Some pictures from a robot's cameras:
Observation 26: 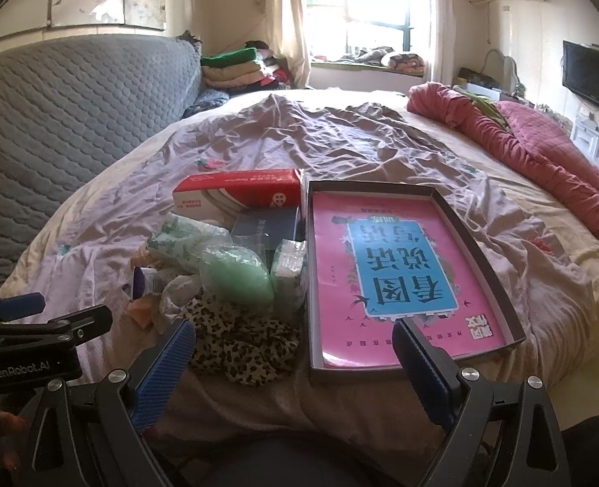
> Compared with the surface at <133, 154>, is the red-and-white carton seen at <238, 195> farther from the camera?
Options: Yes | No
No
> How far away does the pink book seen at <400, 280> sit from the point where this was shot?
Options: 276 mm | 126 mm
276 mm
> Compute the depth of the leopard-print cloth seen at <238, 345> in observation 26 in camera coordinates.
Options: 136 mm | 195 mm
195 mm
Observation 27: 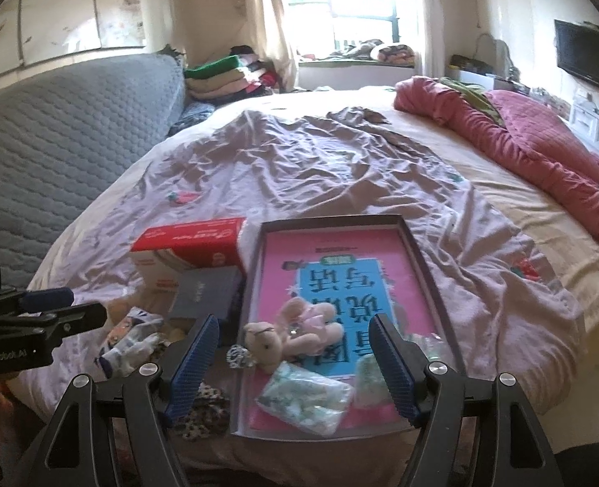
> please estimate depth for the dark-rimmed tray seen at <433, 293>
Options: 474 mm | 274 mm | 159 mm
274 mm
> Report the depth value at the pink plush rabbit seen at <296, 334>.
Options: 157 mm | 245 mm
245 mm
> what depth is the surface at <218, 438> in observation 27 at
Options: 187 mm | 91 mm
187 mm
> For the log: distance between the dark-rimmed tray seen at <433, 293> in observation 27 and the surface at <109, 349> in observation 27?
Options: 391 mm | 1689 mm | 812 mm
391 mm
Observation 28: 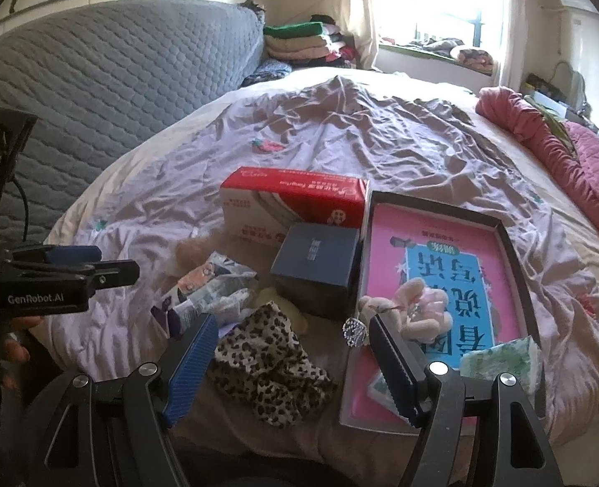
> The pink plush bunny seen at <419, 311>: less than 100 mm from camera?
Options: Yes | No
No
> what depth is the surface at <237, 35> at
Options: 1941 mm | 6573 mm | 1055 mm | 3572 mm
1055 mm
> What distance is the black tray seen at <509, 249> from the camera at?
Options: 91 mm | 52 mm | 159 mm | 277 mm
277 mm
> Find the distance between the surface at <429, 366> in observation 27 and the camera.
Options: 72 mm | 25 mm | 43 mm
72 mm
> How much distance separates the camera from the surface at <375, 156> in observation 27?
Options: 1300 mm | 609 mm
609 mm
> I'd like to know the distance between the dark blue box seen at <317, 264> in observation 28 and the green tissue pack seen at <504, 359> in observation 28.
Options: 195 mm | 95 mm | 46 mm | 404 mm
195 mm
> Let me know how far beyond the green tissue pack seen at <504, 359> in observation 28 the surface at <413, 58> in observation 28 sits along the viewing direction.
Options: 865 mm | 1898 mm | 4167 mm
1898 mm
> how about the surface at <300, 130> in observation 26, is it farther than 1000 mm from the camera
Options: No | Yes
No
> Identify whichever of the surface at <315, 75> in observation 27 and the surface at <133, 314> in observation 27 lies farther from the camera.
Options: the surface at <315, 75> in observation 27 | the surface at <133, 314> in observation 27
the surface at <315, 75> in observation 27
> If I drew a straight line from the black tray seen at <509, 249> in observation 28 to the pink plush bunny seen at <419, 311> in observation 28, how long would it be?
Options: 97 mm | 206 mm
206 mm
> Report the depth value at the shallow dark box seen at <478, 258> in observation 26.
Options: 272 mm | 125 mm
272 mm
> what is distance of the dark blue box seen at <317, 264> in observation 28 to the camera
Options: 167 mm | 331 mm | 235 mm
235 mm
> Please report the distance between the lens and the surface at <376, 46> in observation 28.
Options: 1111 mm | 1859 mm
1859 mm
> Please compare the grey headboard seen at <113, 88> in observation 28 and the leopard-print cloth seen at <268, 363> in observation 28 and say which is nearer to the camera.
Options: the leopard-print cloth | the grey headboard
the leopard-print cloth
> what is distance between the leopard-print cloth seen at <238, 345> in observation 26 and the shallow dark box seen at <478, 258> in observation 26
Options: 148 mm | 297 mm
297 mm
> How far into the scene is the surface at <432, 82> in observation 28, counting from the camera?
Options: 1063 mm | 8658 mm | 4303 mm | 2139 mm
2139 mm
